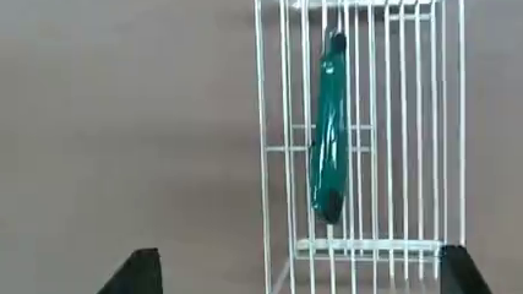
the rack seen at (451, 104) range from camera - 554 mm
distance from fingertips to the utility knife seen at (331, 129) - 283 mm
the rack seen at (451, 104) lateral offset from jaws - 147 mm right
